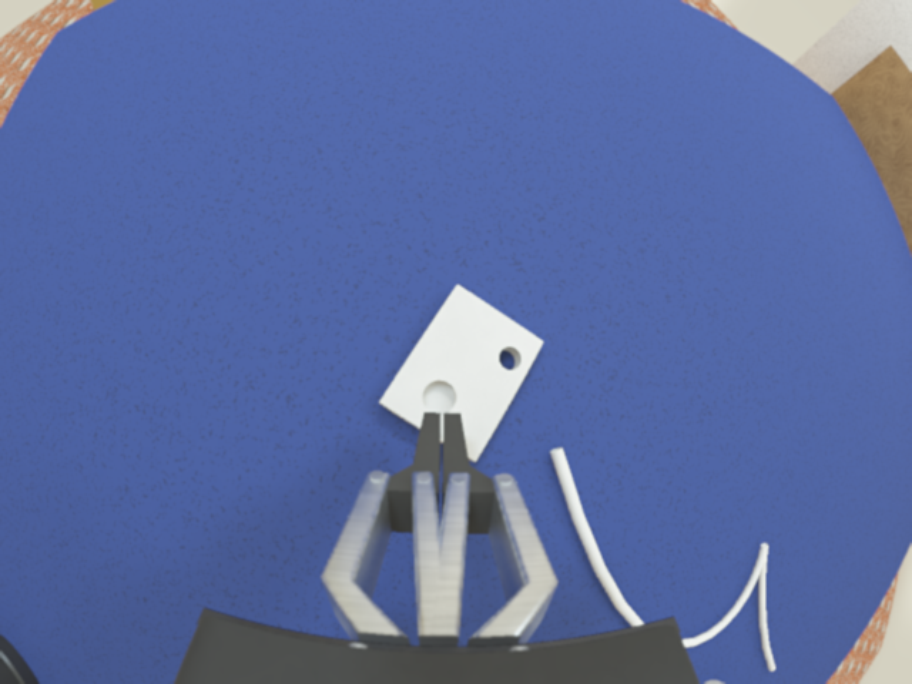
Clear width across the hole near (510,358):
1.3 centimeters
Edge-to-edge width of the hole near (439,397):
1.7 centimeters
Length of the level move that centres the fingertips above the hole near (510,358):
5.4 centimeters
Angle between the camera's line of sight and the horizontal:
74 degrees
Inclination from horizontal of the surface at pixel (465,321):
0 degrees
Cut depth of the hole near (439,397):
0.6 centimeters
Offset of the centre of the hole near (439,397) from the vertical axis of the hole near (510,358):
4.2 centimeters
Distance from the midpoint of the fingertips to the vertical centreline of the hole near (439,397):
1.7 centimeters
